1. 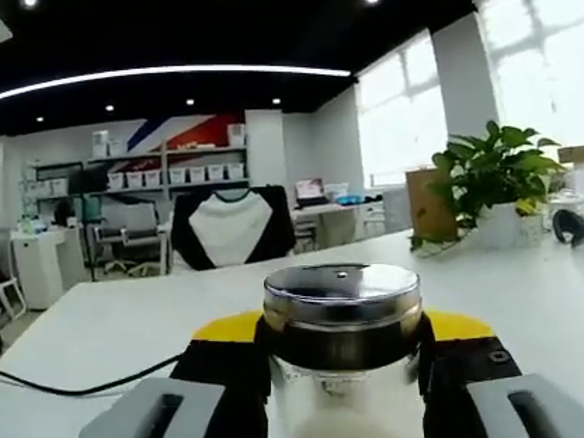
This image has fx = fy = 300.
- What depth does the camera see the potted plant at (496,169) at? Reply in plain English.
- That's 0.6 m.
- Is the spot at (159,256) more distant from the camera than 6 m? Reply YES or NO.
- NO
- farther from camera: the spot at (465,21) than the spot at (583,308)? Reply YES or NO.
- YES
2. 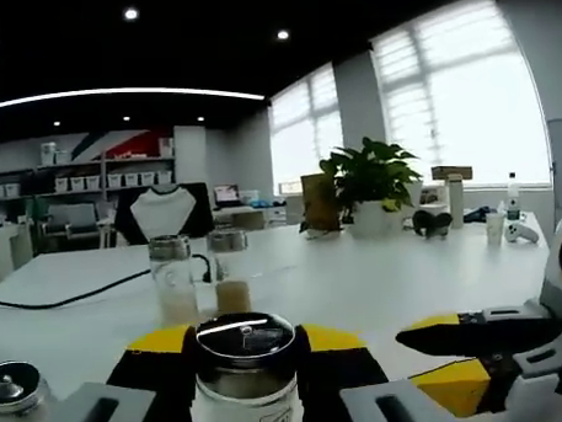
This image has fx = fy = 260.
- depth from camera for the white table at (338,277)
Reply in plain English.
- Roughly 0.5 m.
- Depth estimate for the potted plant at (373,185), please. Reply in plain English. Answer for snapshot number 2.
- Roughly 0.9 m from the viewpoint.
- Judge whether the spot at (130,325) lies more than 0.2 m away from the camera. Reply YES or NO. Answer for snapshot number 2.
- YES
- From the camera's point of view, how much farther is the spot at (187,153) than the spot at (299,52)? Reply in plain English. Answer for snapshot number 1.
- The spot at (187,153) sits 1.2 m further back.
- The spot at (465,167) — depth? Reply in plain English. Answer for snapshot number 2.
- Approximately 1.5 m.
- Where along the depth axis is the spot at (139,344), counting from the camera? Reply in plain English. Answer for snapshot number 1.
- Approximately 0.4 m.
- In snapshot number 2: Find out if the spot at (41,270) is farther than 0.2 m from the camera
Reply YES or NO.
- YES
